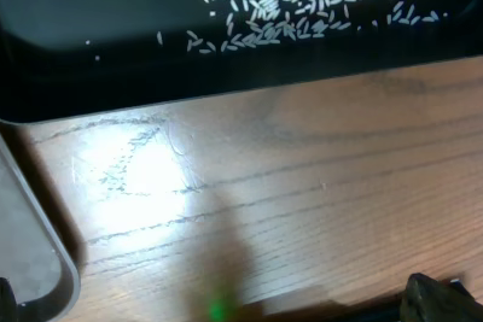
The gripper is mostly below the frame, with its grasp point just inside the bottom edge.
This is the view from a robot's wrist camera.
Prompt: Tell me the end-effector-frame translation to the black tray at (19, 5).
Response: 8.9 centimetres to the left; 6.4 centimetres up; 13.3 centimetres forward

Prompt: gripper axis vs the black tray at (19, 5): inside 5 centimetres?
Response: no

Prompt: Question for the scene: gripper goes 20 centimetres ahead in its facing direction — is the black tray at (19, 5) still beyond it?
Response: no

